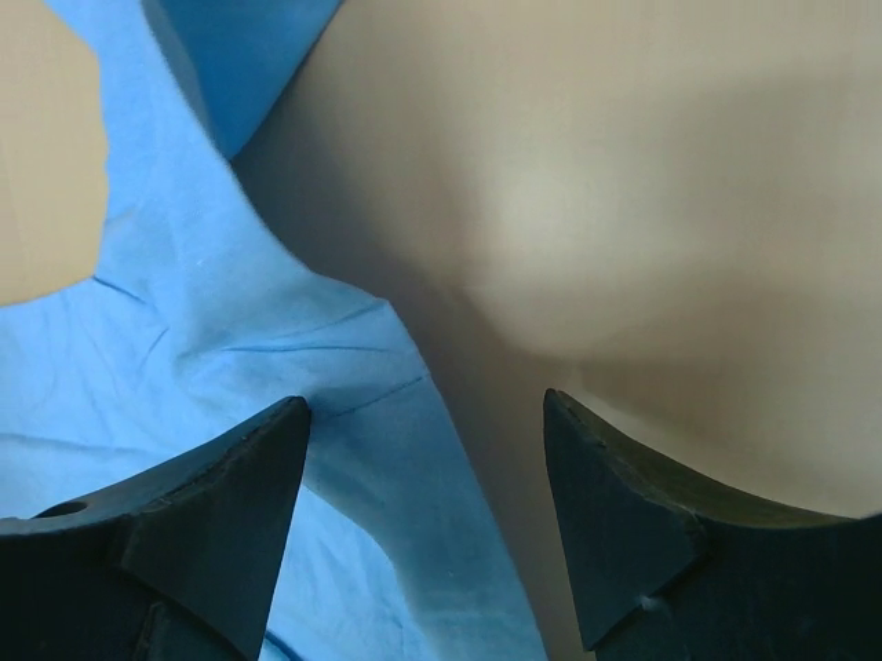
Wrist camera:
[request] The blue cloth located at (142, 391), left or right of the fingertips, and how much?
[reply] left 150 mm
[request] How far is the blue cloth in front of your fingers, counting only the gripper's forward direction?
[reply] 77 mm
